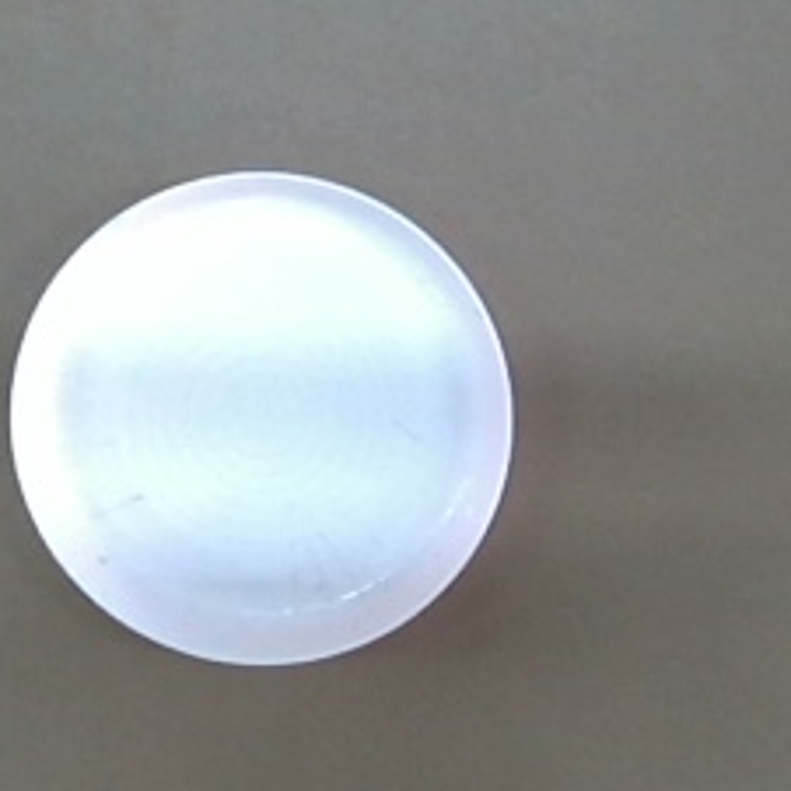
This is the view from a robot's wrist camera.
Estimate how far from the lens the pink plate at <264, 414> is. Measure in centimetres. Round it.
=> ~52 cm
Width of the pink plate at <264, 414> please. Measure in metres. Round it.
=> ~0.19 m
